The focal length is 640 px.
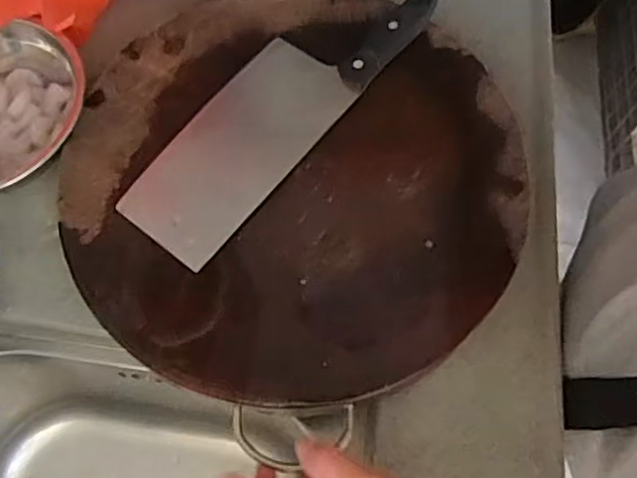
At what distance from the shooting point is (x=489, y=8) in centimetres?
56.4

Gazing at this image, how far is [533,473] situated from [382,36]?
0.319 metres

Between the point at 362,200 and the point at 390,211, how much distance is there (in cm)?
2.1

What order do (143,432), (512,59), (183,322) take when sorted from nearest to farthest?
(183,322) < (512,59) < (143,432)

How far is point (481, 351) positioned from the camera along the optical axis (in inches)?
17.65

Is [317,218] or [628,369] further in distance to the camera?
[317,218]

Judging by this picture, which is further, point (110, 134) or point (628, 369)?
point (110, 134)

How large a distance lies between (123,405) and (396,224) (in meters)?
0.334

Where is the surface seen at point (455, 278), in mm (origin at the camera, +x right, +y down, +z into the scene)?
(89, 25, 428)

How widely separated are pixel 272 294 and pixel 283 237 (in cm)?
3.9

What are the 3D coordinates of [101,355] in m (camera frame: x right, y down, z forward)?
(-0.163, 0.087, 0.475)

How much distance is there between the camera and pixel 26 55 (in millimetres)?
532

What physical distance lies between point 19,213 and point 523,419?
1.315ft

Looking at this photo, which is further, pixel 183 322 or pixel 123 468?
pixel 123 468

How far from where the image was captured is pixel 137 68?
1.605 feet

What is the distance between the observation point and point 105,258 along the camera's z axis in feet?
1.398

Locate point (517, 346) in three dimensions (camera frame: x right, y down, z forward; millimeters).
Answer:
(135, 73, 450)

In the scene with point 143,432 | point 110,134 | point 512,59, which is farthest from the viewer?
point 143,432

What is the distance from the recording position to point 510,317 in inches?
17.93

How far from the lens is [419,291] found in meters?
0.426

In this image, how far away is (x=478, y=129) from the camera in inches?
18.59

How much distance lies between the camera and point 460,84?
488mm

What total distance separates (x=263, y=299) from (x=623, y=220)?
0.236 metres
